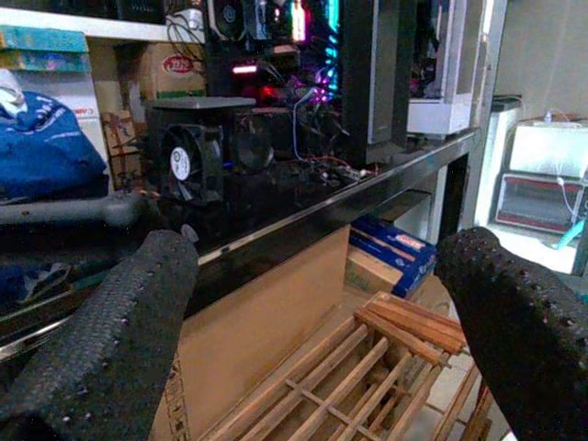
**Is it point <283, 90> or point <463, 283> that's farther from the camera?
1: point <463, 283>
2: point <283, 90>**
2

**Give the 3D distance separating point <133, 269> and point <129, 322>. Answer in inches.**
0.5 in.

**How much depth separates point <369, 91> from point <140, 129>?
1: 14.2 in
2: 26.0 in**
1

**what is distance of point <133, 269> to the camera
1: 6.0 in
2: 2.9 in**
2

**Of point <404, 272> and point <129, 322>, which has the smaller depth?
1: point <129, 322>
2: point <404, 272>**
1

